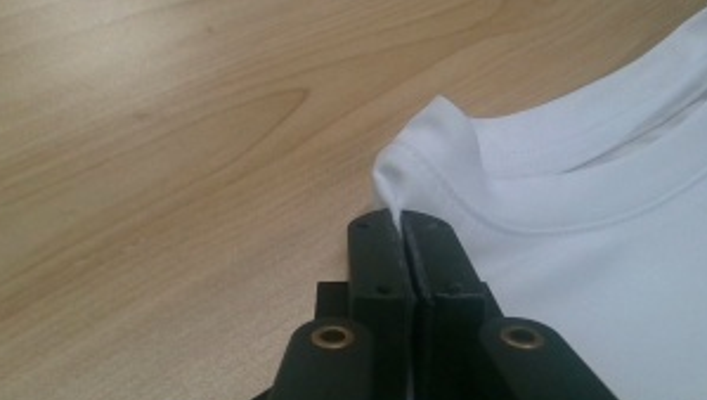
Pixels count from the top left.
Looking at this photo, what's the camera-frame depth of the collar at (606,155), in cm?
It's about 14.2 cm away.

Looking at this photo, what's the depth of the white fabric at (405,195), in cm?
It's about 10.4 cm away.

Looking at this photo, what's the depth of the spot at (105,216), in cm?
It's about 12.1 cm away.

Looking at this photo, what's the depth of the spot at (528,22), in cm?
It's about 18.5 cm away.

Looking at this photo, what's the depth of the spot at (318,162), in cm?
It's about 13.9 cm away.

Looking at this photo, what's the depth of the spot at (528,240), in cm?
It's about 11.2 cm away.

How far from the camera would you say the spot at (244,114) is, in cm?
Maybe 14.4 cm.

